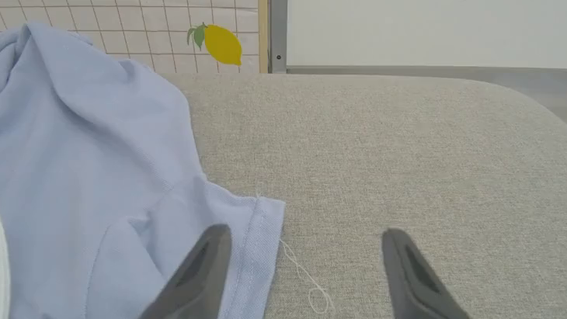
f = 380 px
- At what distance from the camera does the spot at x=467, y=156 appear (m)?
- About 0.312 metres
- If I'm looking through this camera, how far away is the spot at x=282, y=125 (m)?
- About 0.331 metres
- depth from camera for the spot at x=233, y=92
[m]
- About 0.385 metres
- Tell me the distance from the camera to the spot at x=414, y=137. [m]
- About 0.328 metres
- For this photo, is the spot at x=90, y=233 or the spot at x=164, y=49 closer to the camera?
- The spot at x=90, y=233
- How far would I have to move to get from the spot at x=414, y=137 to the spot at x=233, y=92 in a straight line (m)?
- About 0.176 metres
